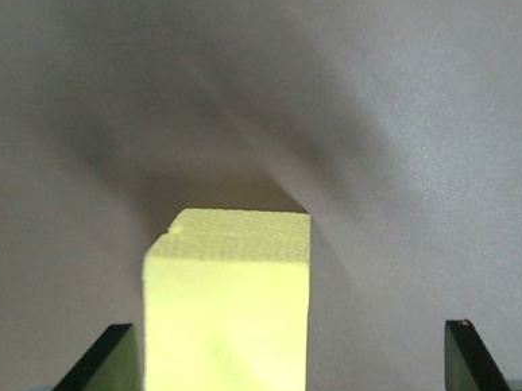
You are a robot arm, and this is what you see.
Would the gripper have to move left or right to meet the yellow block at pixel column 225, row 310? left
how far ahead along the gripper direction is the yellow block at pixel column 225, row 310 1.9 cm
